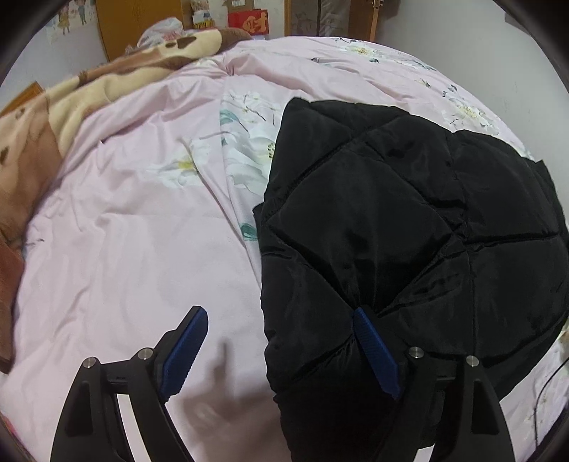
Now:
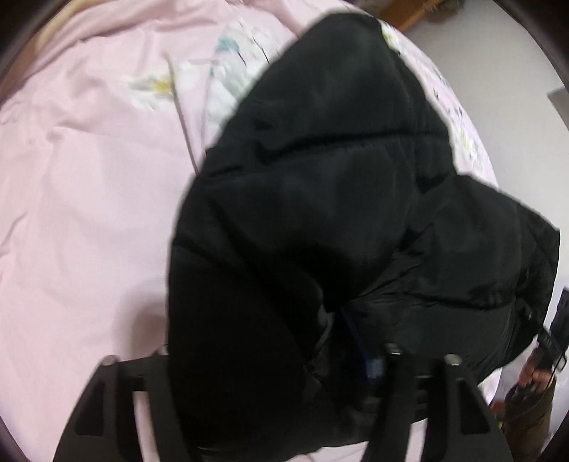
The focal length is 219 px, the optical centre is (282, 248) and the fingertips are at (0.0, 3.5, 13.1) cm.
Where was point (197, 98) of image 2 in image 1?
[216, 167]
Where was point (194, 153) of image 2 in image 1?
[227, 212]
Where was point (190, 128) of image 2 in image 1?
[218, 192]
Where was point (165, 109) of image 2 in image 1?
[192, 182]
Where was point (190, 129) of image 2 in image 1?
[217, 193]
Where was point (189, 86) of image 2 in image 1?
[205, 159]
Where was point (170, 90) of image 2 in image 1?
[193, 166]
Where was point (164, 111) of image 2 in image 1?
[192, 185]
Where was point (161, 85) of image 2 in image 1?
[184, 163]
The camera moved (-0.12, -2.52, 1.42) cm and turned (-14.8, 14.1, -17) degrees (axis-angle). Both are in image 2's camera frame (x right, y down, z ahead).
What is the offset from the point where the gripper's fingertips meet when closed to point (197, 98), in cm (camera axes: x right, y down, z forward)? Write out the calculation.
Match in image 1: (216, 167)
Lens distortion: too large to triangulate
Depth by eye ~ 15.5 cm
Right of the camera ~ -7.8 cm
Down from the camera ~ -13.8 cm
From the fingertips = (right, down, depth) - fingertips = (-7.8, -13.8, 15.5) - (0.0, 3.5, 13.1) = (-7.8, -17.3, 2.4) cm
If I closed now, would that point be between the fingertips? no
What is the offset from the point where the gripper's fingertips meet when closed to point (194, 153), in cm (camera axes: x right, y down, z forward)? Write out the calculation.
Match in image 1: (227, 212)
Lens distortion: too large to triangulate
Depth by eye ~ 15.8 cm
Right of the camera ~ -7.2 cm
Down from the camera ~ -7.8 cm
From the fingertips = (right, down, depth) - fingertips = (-7.2, -7.8, 15.8) - (0.0, 3.5, 13.1) = (-7.2, -11.3, 2.7) cm
If I closed now, would that point be between the fingertips? no
